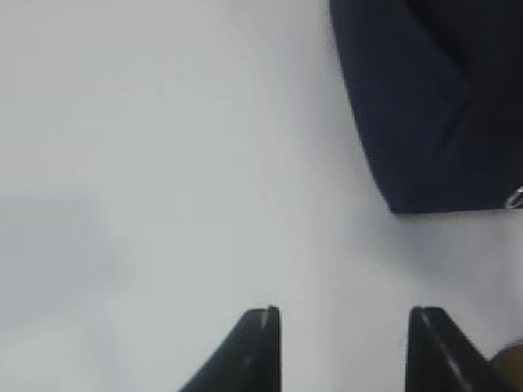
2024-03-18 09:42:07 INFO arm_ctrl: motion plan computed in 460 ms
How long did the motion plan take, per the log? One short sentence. The motion plan took 460 ms.
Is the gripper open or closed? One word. Open
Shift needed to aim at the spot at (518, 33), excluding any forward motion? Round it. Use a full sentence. Move the gripper 8 cm to the right and 3 cm up.
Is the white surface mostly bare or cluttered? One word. Bare
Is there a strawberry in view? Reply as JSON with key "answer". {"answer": "no"}
